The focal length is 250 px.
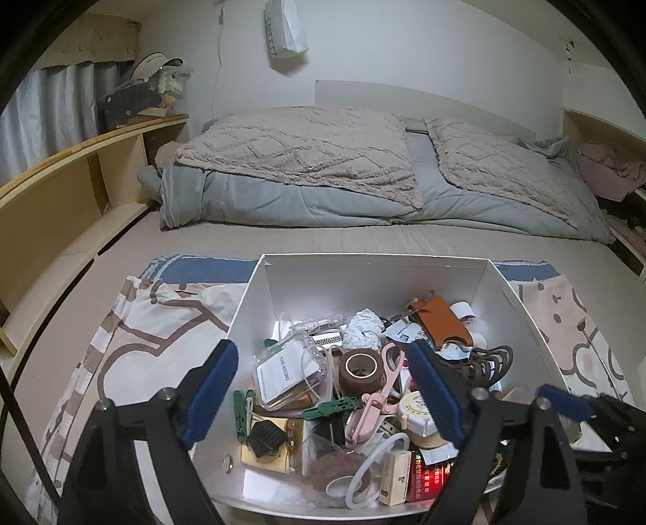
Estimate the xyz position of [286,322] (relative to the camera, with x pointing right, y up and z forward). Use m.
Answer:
(-0.048, -0.064, 0.341)

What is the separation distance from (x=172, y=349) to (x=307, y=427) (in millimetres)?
224

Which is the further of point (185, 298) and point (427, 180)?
point (427, 180)

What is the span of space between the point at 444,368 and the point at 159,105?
40.48 inches

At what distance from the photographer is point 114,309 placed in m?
0.30

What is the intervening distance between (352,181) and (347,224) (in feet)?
0.38

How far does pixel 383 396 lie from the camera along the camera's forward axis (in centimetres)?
19.1

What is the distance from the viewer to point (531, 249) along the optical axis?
1.752 ft

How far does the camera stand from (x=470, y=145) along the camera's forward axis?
62.9 centimetres

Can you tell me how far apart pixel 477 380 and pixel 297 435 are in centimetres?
16.4

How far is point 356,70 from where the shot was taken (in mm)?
706

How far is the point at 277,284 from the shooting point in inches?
12.32

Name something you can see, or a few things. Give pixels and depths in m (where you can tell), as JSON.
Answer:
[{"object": "folded grey duvet", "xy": [350, 206], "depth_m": 0.600}, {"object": "wooden shelf", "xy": [73, 178]}, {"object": "clear card case", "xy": [289, 374]}, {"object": "brown tape roll", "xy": [360, 366], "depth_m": 0.217}, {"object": "white box", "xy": [250, 299], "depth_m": 0.251}]

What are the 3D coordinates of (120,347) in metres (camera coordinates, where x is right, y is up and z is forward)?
(-0.286, -0.101, 0.260)

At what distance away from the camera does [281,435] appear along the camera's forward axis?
16.8 centimetres

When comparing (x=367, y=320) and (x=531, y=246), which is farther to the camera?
(x=531, y=246)

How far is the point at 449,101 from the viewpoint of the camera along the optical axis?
0.74 meters
